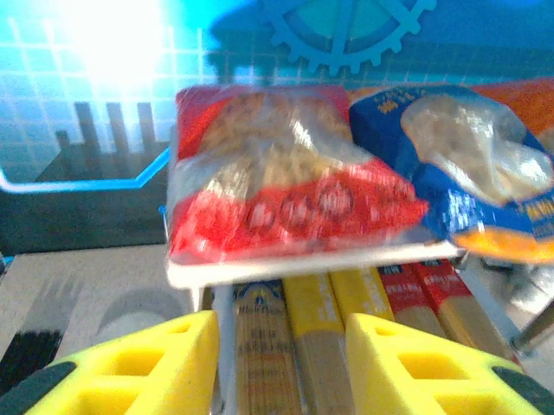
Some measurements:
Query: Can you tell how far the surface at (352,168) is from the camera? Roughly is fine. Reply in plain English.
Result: Measured from the camera, the surface at (352,168) is 222 mm away.
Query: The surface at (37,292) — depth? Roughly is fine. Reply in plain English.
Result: The surface at (37,292) appears at a camera distance of 567 mm.
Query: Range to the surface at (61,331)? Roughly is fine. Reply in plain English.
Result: The distance between the camera and the surface at (61,331) comes out to 518 mm.
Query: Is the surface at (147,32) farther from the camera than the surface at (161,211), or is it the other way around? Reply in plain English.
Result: Ranking the surface at (147,32) and the surface at (161,211) by depth, the farther comes out as the surface at (161,211).
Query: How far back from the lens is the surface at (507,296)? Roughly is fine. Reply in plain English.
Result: Measured from the camera, the surface at (507,296) is 655 mm away.
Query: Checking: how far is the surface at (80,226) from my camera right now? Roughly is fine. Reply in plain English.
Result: As far as I can tell, the surface at (80,226) is 620 mm from the camera.
